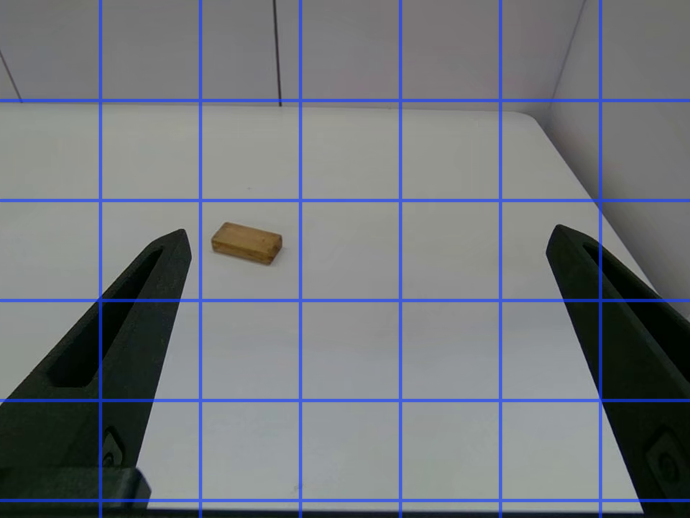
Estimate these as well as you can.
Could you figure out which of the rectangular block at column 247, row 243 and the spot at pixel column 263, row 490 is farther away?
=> the rectangular block at column 247, row 243
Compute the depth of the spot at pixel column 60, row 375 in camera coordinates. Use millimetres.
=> about 76 mm
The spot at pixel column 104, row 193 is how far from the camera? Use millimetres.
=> about 486 mm
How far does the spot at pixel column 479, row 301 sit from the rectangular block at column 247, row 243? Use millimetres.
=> about 197 mm
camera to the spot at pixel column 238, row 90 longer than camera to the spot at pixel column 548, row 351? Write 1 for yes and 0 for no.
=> 1
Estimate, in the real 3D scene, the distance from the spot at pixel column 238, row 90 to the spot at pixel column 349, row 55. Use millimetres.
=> about 160 mm
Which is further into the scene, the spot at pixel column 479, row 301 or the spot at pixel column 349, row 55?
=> the spot at pixel column 349, row 55
